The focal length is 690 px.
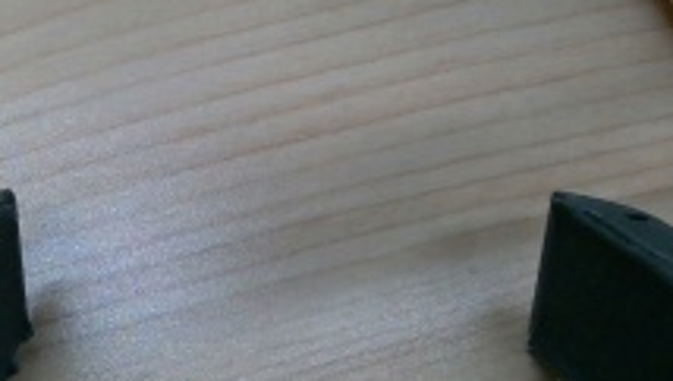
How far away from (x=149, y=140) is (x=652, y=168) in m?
0.09

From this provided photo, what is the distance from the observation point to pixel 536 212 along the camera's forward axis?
12.2cm

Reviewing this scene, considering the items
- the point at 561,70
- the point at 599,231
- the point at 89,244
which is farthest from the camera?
the point at 561,70

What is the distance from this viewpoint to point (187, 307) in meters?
0.10

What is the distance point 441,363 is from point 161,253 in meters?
0.05

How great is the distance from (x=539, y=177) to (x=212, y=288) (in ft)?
0.20

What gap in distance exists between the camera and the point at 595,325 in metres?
0.09

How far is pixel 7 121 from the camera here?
0.11m

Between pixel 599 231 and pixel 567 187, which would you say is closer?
pixel 599 231

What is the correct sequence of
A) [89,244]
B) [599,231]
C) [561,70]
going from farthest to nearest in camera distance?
[561,70] → [89,244] → [599,231]

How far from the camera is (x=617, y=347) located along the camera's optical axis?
8.3 cm

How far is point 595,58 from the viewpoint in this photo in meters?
0.14

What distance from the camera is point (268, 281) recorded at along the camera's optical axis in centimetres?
10.8

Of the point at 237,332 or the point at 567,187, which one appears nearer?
the point at 237,332

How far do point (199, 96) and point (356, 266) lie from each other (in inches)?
1.64

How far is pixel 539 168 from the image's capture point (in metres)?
0.13

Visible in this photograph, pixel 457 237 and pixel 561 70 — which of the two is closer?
pixel 457 237

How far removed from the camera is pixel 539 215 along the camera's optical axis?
12.2 centimetres

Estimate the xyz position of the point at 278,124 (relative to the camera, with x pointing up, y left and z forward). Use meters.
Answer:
(0.012, 0.011, 0.122)

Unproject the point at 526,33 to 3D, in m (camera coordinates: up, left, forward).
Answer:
(0.030, -0.036, 0.141)

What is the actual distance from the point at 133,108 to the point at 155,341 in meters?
0.04

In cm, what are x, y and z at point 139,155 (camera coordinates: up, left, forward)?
(0.6, 3.4, 11.5)

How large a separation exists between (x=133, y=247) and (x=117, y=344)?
0.63 inches
